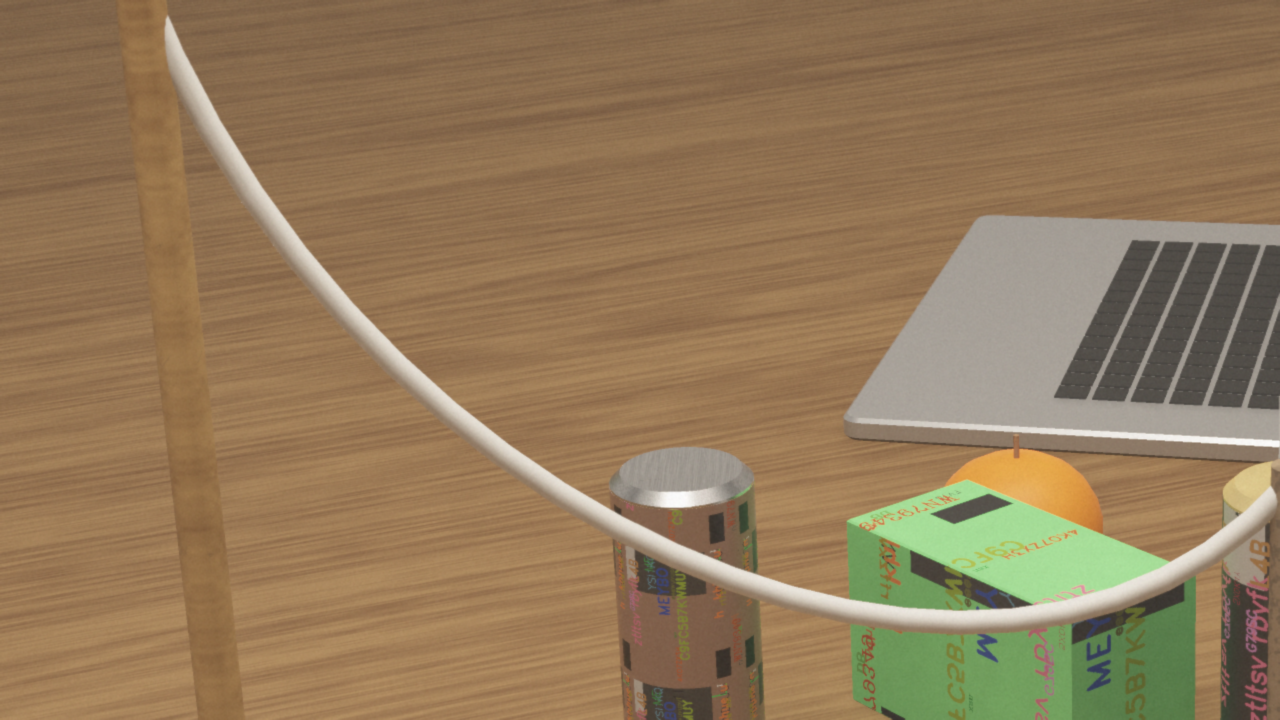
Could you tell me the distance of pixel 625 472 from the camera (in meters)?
1.087

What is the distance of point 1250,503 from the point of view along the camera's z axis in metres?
1.030

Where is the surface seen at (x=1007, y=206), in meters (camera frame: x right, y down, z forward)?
(0.227, -0.095, 1.841)

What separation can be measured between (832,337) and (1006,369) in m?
0.130

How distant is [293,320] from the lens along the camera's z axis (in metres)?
1.706

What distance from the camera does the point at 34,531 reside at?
142.3cm

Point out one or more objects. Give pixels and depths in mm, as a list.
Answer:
- box (1012, 568): 1122 mm

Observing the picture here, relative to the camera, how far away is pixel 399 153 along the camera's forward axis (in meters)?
2.039

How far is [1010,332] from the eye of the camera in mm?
1581

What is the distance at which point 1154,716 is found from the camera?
111.6cm

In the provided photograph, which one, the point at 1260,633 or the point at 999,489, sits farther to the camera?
the point at 999,489

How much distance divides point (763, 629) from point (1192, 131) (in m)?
0.820

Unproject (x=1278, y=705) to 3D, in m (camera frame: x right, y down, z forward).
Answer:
(0.200, 0.108, 0.933)

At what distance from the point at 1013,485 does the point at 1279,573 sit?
32.8cm

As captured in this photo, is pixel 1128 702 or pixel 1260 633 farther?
pixel 1128 702

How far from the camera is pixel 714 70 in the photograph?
7.259 ft

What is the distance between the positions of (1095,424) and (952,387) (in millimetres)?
89

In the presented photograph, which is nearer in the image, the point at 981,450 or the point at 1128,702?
the point at 1128,702
